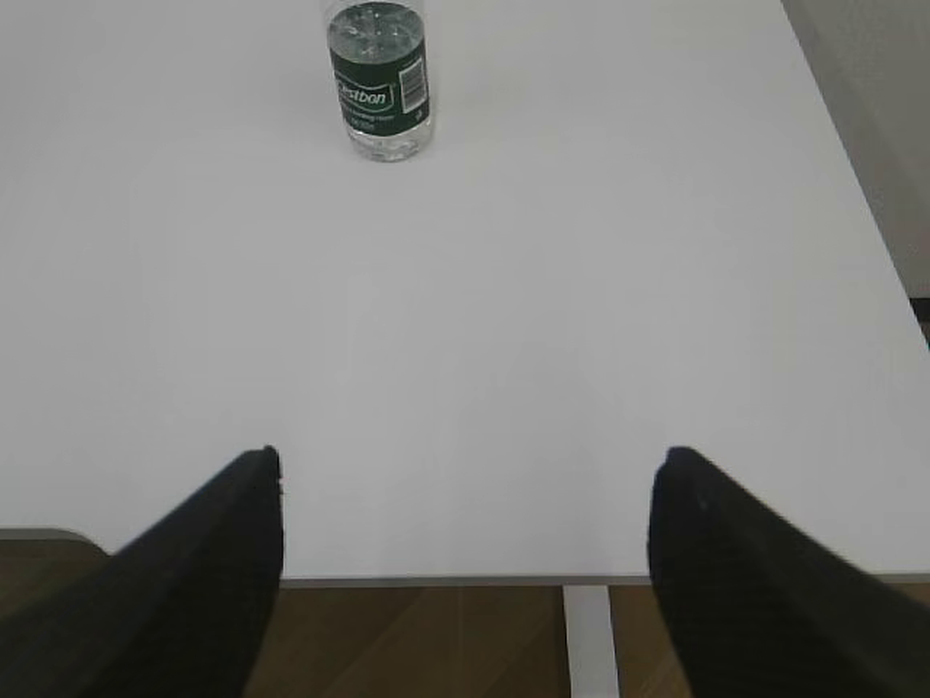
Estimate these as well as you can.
<question>Teleop check: in the wrist view, should I jog up or down to line up with the bottle at (379, 80), and how far? A rough figure will do.</question>
<answer>up by 3 cm</answer>
<question>How far left or right of the fingertips is the bottle at (379, 80)? A rough figure will do.</question>
<answer>left by 4 cm</answer>
<question>Tell me the along-axis distance from the gripper's tips to the bottle at (379, 80). A rough figure will do.</question>
<answer>34 cm</answer>
